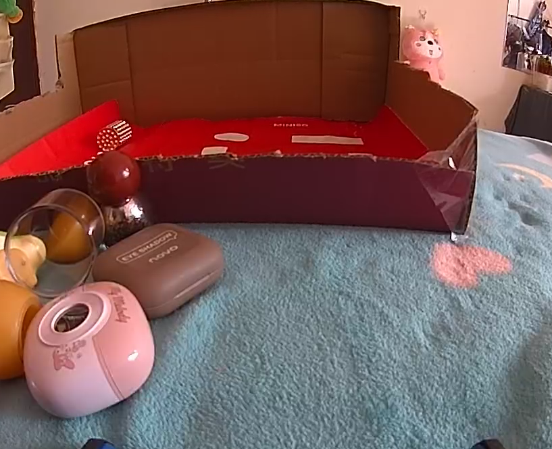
I want the one farther from the camera, the pink rounded case located at (89, 347) or the dark red ball located at (115, 175). dark red ball
So which is further, the grey eye-shadow case located at (159, 267) or the spot at pixel (314, 120)? spot at pixel (314, 120)
Tell me the distance between the camera and the spot at pixel (418, 3). Use mm. Number only. 1271
what is distance of the spot at pixel (128, 57) to the camera
Use mm. Number only. 424
